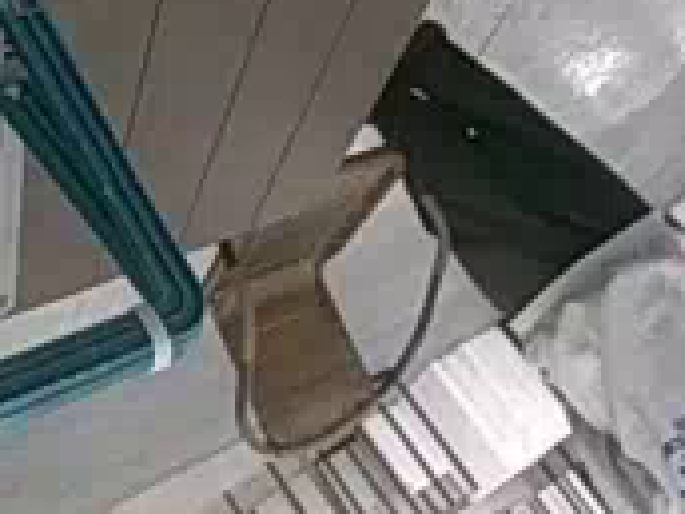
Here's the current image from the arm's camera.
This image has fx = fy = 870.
For this image, is the surface at column 288, row 129 less than 0.3 m away from the camera? Answer: no
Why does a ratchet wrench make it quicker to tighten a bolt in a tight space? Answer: It turns the bolt in one direction and swings back freely in the other, so you don't need to lift it off and reset it after each stroke.
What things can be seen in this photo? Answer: There is a brown seat-like object with a curved grey tube, some teal tubing, a dark panel, a white slatted object and some crumpled pale material.
How far off is the surface at column 428, row 460 from whoever took this picture (m)? A rough figure will do. Answer: 5.0
Camera distance of the surface at column 133, row 480 (m)? A rough figure will do. Answer: 3.7
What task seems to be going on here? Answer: No clear task can be made out, as nothing is plainly being held or moved.
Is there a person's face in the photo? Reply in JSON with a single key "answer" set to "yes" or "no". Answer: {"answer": "no"}
